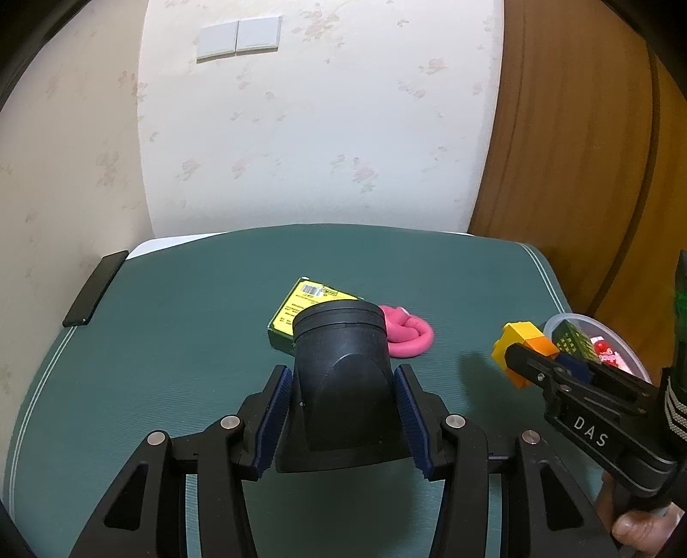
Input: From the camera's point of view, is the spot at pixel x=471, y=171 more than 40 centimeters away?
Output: Yes
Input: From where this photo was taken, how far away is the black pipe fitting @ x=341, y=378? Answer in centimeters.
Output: 10.4
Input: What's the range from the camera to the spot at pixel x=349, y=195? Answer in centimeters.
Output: 56.0
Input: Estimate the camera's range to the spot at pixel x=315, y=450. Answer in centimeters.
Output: 9.5
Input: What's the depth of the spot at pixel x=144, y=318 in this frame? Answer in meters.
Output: 0.242
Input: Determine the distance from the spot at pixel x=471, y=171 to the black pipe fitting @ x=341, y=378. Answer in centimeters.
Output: 64.6
